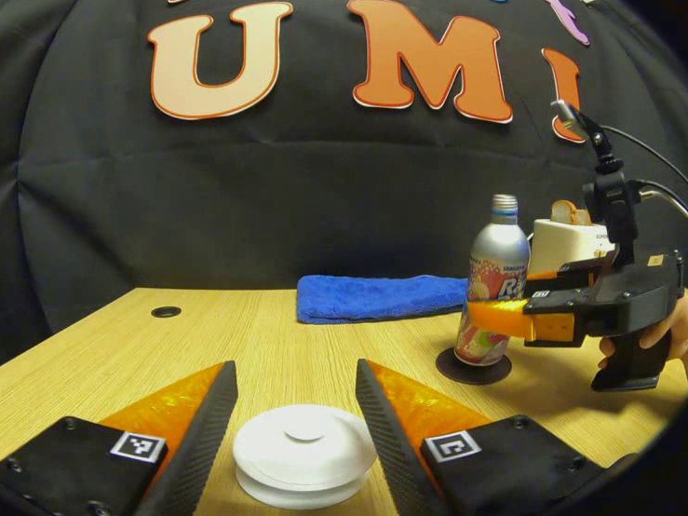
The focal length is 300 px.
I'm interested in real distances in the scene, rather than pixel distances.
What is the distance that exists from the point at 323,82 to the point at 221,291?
0.540 metres

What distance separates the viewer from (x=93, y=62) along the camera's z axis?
0.340m

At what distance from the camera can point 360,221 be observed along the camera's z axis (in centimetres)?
58.7

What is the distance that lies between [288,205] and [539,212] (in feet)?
1.939

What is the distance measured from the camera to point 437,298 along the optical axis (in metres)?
0.503

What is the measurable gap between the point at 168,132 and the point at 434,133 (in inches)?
21.07

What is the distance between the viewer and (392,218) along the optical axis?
590 millimetres

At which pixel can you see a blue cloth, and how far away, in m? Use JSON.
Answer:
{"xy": [378, 298], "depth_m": 0.525}

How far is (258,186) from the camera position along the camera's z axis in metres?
0.541

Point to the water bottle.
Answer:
[494,293]

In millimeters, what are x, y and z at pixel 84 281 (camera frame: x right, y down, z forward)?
(-602, 76, 503)

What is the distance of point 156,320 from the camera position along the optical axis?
42.9 centimetres

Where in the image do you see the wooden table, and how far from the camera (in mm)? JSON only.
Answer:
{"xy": [215, 339], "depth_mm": 398}

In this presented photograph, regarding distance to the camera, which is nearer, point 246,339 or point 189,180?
point 246,339

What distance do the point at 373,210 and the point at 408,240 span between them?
0.105 meters

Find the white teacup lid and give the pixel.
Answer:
(305, 449)

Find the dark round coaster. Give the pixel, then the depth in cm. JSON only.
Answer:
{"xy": [475, 373], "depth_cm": 32.0}

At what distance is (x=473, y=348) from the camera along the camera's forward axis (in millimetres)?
312

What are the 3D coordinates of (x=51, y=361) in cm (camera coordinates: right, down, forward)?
(-36.7, 16.8, 22.2)

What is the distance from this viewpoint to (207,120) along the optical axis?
477 mm
